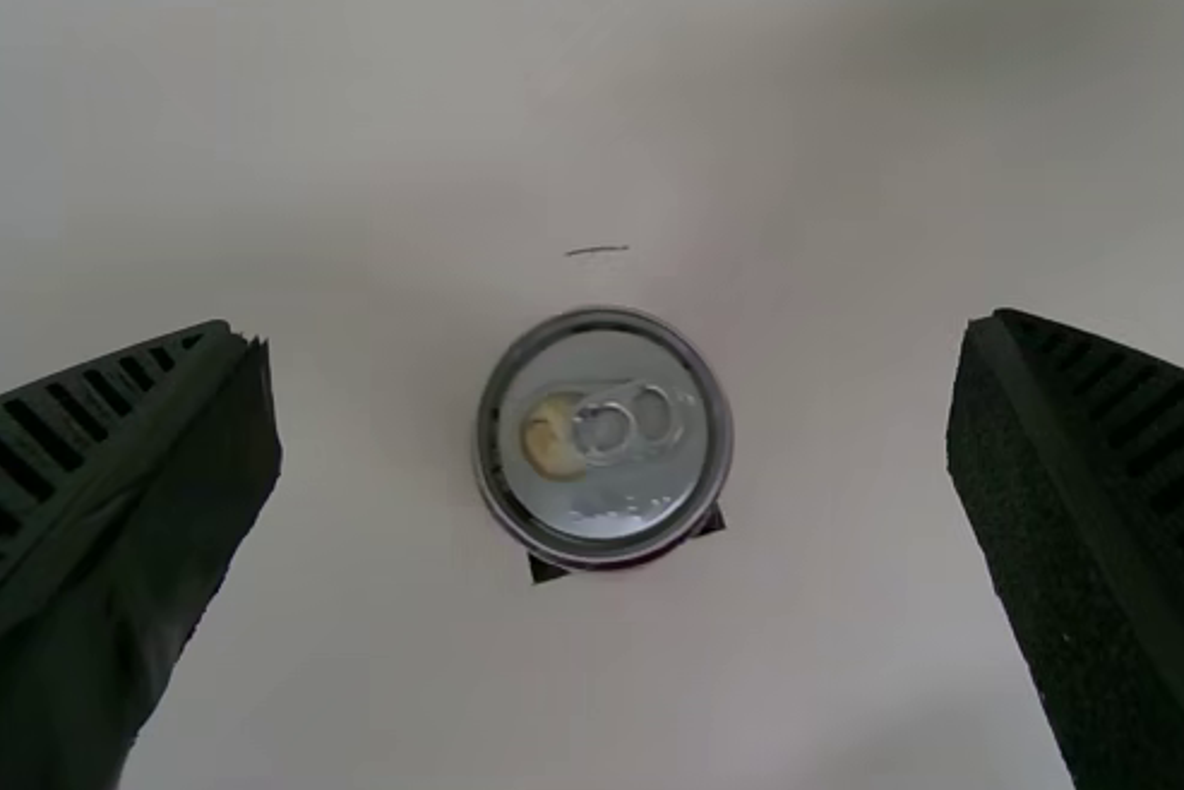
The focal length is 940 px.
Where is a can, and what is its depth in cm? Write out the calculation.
Location: (604, 481)
Endpoints: (604, 310), (604, 567)
Apparent size = 567 − 310 = 257 px
True size ≈ 9.5 cm
Depth = focal length × true size / apparent size = 940 × 9.5 / 257 = 34.7 cm
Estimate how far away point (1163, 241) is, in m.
0.39
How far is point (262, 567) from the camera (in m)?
0.33
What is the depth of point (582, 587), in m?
0.33
